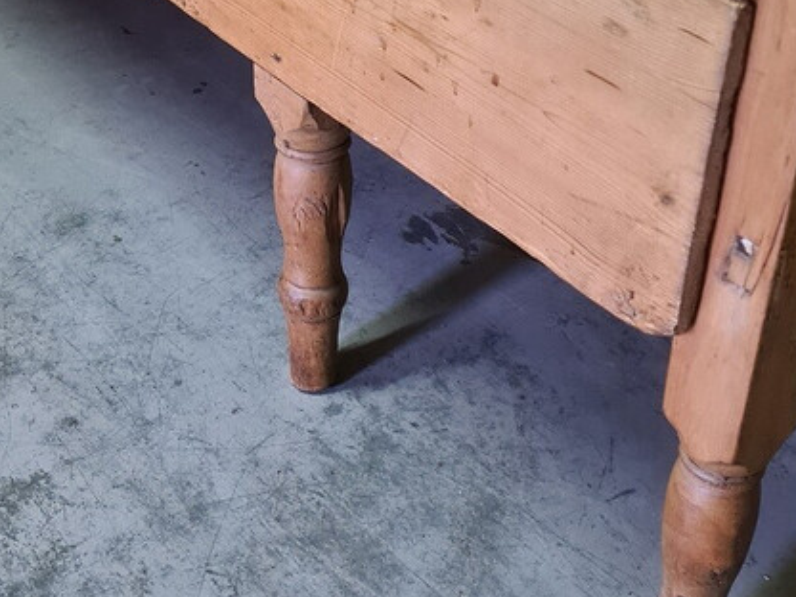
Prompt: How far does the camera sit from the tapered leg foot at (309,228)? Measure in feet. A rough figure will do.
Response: Approximately 5 feet.

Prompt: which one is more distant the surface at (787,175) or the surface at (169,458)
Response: The surface at (169,458).

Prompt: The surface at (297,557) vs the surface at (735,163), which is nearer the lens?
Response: The surface at (735,163).

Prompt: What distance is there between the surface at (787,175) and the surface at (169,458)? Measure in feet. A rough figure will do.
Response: Approximately 2 feet.

